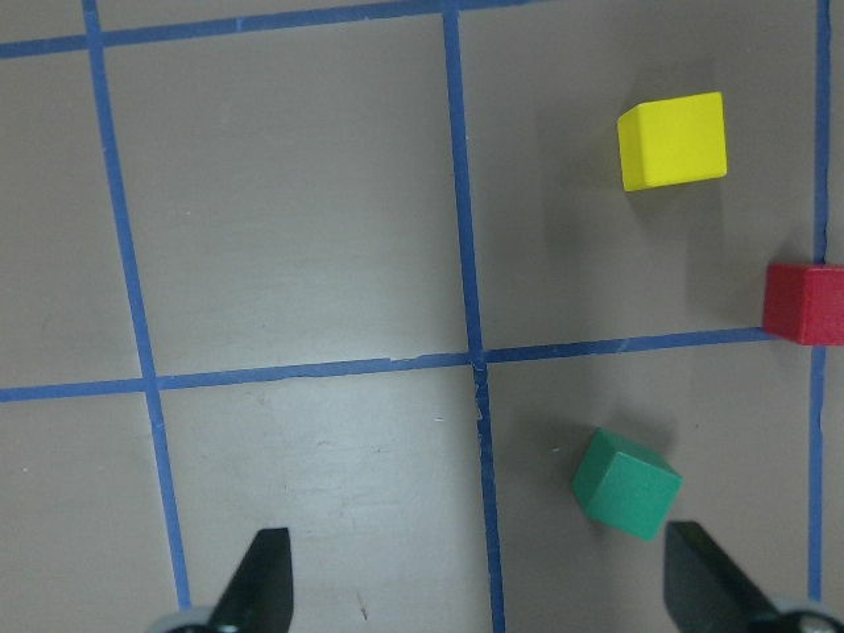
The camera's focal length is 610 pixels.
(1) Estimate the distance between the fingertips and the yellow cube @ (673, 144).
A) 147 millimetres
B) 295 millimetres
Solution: B) 295 millimetres
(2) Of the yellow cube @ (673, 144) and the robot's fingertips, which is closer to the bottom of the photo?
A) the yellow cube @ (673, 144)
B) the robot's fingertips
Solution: B) the robot's fingertips
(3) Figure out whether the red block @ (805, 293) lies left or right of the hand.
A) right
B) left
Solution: A) right
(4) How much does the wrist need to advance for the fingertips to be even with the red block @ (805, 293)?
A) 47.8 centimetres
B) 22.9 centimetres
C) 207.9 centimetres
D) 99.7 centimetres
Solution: B) 22.9 centimetres
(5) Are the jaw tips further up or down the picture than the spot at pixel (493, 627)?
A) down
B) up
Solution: B) up
